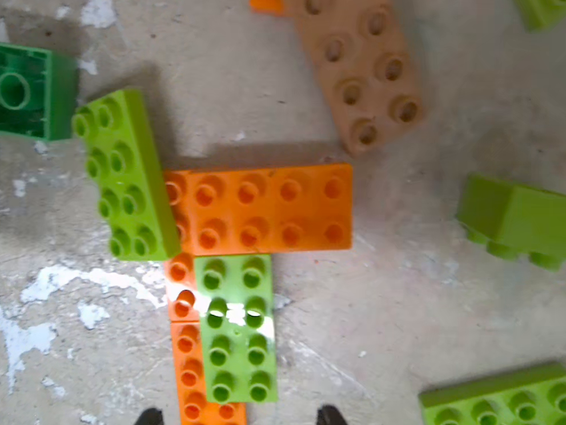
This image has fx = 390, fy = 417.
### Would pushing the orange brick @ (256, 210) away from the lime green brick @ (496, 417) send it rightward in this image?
no

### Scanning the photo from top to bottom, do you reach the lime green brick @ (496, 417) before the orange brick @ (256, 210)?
no

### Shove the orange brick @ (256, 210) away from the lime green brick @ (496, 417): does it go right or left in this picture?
left

